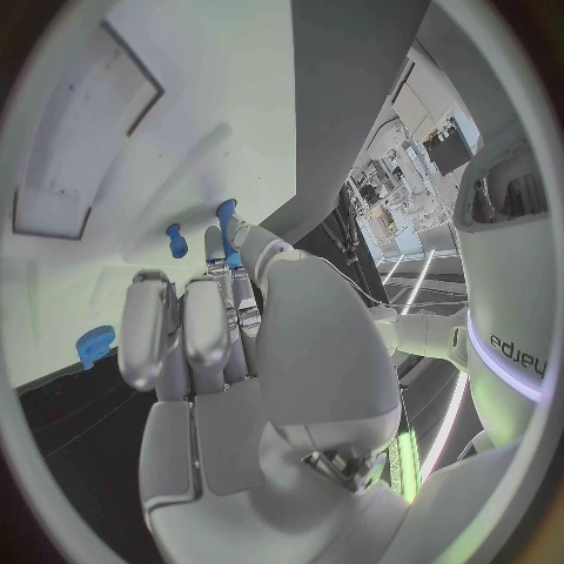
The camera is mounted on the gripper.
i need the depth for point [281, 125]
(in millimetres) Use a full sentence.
In camera coordinates, point [281, 125] has a depth of 96 mm.
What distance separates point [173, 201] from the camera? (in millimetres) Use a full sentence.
The camera sees point [173, 201] at a depth of 88 mm.
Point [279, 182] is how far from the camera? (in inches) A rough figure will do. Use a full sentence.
From where the picture was taken, point [279, 182] is about 7 in away.
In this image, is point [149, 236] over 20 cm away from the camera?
no
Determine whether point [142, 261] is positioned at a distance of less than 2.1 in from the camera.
no
